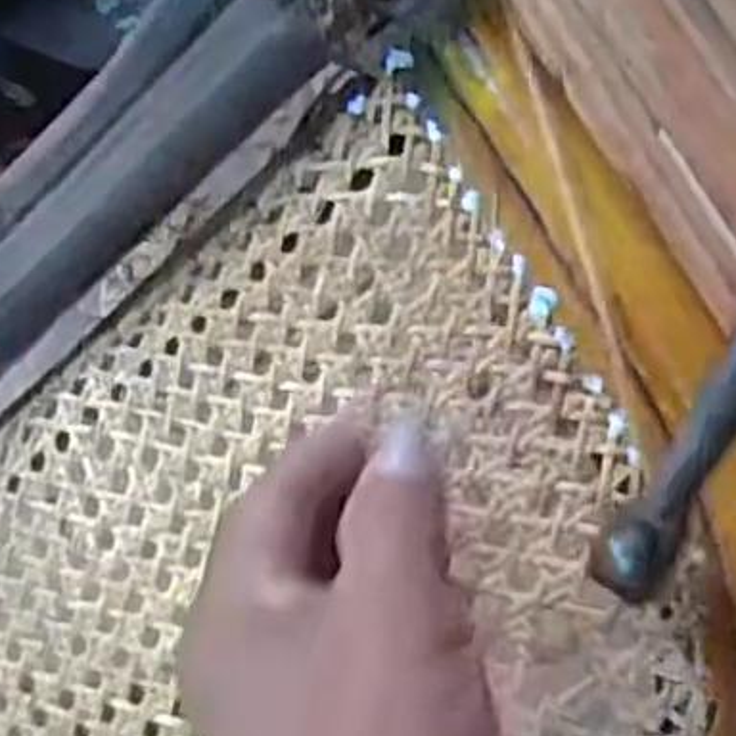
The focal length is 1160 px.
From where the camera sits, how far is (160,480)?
1.218ft

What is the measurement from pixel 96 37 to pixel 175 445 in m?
0.409

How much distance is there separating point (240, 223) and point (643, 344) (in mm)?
135

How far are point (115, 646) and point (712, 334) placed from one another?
208mm

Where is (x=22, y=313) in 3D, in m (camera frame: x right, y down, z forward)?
(-0.114, -0.018, 0.386)

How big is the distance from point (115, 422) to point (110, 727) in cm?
9.6

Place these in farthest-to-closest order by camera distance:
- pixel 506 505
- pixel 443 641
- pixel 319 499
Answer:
pixel 506 505 > pixel 319 499 > pixel 443 641

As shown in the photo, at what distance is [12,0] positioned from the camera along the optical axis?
0.692 m

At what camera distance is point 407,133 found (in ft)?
1.123

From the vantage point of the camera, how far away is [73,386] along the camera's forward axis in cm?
39.2

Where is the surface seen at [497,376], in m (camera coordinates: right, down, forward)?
(0.036, 0.002, 0.321)

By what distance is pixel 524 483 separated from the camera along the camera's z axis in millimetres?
314

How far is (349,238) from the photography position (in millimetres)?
347

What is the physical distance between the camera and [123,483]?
0.378 m

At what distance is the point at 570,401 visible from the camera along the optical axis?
0.311 meters

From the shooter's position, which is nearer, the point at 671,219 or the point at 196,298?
the point at 196,298

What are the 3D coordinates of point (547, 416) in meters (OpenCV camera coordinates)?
(0.048, 0.013, 0.313)

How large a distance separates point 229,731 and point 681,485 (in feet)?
0.358

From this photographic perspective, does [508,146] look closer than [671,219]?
Yes

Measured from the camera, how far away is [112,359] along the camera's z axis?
386 millimetres

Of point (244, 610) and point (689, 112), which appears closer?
point (244, 610)

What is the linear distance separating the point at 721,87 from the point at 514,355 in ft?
0.860

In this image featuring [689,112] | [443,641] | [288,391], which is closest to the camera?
[443,641]
